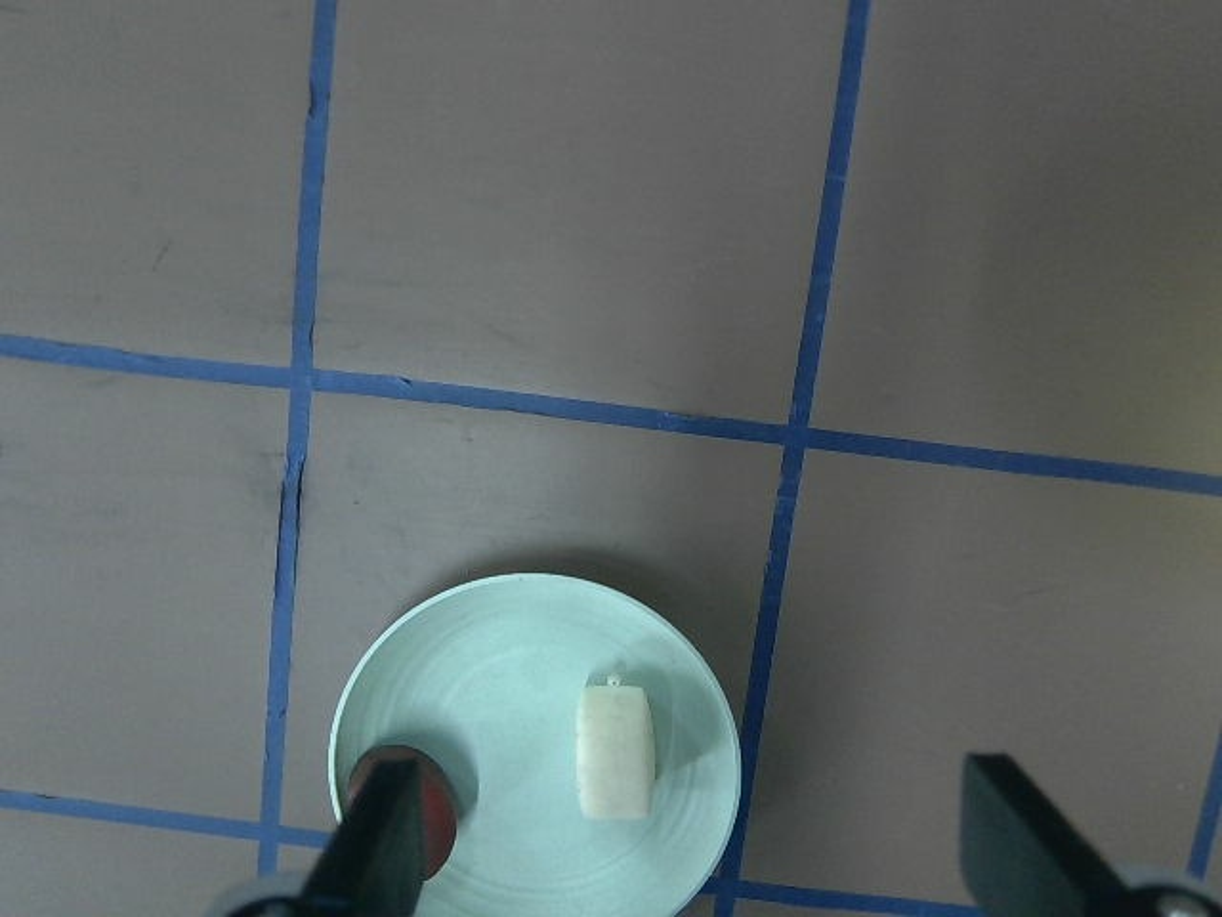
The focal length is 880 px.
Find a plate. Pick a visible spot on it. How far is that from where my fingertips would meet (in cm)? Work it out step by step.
Where the fingertips would meet: pixel (684, 779), depth ~ 16.0 cm
Plate: pixel (472, 679), depth ~ 44.5 cm
Ahead = object depth - fingertip depth = 44.5 - 16.0 = 28.5 cm
Right of the fingertips ~ -8.6 cm
Down from the fingertips ~ 5.4 cm
Straight-line distance = sqrt(ahead**2 + right**2 + down**2) = sqrt(28.5**2 + (-8.6)**2 + 5.4**2) = 30.3 cm
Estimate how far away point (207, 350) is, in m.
0.428
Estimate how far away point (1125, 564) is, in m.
0.435
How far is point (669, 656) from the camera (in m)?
0.434
